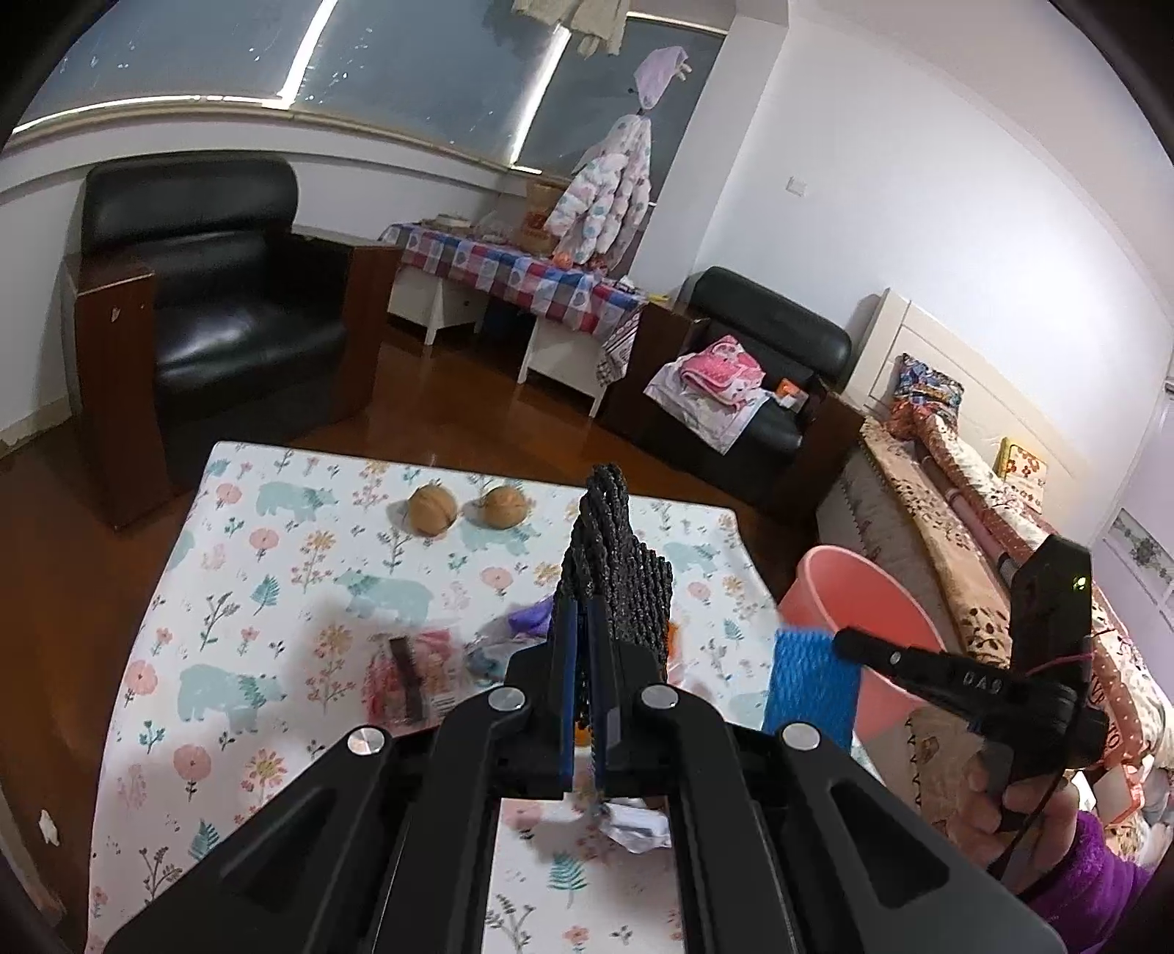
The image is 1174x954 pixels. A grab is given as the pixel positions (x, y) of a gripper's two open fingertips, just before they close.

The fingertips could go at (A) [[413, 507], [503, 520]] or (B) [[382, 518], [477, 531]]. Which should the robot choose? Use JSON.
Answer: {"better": "B", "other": "blocked"}

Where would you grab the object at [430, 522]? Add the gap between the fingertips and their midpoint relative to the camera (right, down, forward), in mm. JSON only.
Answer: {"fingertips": [[385, 522], [468, 511]], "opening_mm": 70, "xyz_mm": [-118, 14, 332]}

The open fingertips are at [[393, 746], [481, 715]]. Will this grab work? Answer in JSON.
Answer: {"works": false, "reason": "misses"}

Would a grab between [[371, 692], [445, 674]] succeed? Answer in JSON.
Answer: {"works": true}

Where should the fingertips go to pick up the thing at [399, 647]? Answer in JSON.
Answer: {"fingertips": [[357, 687], [448, 661]]}

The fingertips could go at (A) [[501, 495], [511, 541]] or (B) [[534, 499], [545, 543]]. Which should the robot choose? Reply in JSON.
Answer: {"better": "A", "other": "misses"}

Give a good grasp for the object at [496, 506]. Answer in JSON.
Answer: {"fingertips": [[463, 516], [541, 520]]}

